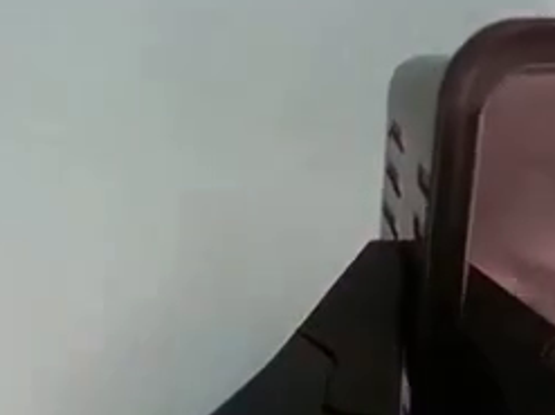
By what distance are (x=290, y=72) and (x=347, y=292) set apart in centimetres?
26.5

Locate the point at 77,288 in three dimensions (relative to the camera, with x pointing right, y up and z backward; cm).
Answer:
(-8.7, -3.5, -33.5)

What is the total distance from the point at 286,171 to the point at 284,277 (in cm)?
5.2

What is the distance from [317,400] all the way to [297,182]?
0.961 feet

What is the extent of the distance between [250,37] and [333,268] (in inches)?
4.79

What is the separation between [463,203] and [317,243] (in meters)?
0.283

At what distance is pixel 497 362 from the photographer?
0.070 metres

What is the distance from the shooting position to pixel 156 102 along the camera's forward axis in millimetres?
327

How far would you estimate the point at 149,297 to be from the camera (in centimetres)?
34.6

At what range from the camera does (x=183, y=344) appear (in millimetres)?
356

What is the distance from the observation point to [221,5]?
32.6 centimetres

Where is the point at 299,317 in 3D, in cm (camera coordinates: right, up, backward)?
(1.2, -5.4, -37.2)

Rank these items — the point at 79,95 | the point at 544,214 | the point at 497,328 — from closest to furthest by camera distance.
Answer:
the point at 497,328, the point at 544,214, the point at 79,95

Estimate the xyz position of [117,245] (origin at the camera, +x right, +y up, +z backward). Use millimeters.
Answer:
(-70, -16, -336)

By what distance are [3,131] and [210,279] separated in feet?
0.367

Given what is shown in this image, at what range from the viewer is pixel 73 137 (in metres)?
0.320

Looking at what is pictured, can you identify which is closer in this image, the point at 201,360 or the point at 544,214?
the point at 544,214

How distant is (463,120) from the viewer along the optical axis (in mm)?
80

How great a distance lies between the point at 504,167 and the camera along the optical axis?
133mm

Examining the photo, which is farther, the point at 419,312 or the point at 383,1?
the point at 383,1

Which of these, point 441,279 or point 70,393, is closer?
point 441,279

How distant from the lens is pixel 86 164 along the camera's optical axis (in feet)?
1.063

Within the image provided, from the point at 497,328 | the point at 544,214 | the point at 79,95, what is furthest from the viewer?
the point at 79,95
